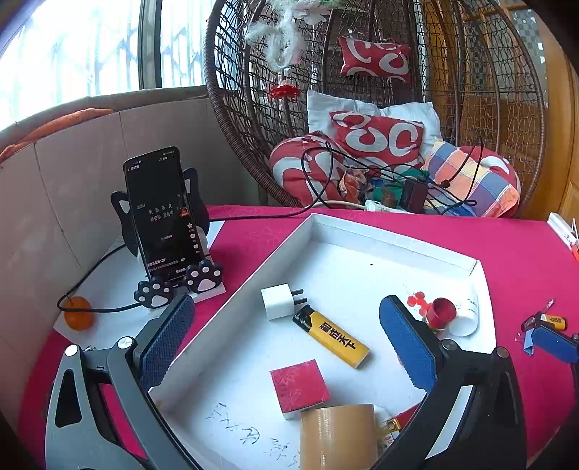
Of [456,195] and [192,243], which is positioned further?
[456,195]

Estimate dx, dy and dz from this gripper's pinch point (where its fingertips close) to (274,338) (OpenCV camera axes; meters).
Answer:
(-0.011, 0.063, 0.067)

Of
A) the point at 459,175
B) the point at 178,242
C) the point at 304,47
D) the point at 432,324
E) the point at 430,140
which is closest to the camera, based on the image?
the point at 432,324

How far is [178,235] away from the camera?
0.229 metres

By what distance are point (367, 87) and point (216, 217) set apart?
890mm

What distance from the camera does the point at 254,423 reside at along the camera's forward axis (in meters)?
0.129

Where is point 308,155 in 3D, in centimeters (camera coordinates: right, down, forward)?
(4.4, -16.2, 42.2)

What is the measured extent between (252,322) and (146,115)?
1.530ft

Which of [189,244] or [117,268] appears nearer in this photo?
[189,244]

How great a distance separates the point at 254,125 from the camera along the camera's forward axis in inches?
21.10

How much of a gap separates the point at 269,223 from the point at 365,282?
186 millimetres

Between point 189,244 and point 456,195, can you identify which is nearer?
point 189,244

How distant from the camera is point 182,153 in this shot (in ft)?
1.706

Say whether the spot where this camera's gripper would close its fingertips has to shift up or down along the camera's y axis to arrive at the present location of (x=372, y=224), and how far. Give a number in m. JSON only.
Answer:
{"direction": "up", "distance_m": 0.055}

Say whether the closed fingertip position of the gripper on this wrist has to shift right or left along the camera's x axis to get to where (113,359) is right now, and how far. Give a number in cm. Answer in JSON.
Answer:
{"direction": "left", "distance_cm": 6.1}

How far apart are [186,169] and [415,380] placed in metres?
0.285

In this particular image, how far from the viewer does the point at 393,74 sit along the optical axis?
65.1cm

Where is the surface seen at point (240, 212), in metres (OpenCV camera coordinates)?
(-0.084, -0.044, 0.398)

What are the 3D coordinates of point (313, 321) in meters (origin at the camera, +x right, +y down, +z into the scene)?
(0.025, 0.079, 0.197)

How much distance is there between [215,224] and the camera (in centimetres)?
36.8

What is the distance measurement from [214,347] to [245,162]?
1.069ft

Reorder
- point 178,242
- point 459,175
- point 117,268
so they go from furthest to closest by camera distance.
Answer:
point 459,175, point 117,268, point 178,242

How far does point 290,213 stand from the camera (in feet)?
1.280

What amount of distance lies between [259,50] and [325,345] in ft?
2.463

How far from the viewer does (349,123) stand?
689 mm

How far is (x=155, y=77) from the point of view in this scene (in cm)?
43.4

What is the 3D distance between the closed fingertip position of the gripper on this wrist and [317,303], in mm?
113
